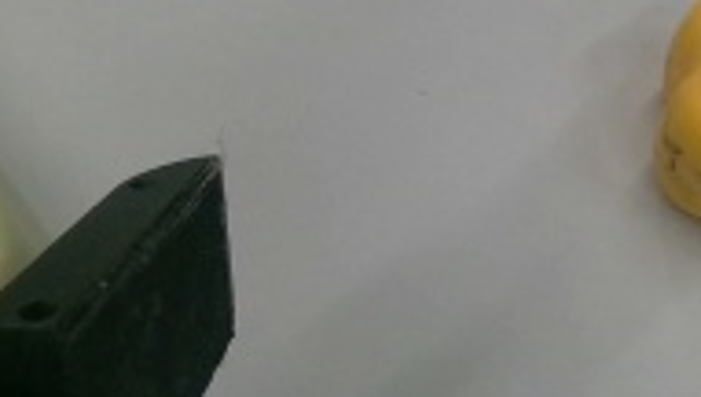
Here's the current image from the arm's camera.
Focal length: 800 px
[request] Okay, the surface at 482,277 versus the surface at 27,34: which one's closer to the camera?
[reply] The surface at 482,277
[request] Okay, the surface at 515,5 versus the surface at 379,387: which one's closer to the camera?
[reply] The surface at 379,387
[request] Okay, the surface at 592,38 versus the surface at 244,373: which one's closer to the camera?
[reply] The surface at 244,373
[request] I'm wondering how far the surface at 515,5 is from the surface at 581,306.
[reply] Approx. 8.6 cm
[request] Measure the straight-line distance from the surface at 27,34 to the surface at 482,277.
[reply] Approx. 13.1 cm
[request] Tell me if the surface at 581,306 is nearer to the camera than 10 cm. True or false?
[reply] False
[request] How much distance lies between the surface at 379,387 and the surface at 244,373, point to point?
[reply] Approx. 2.7 cm
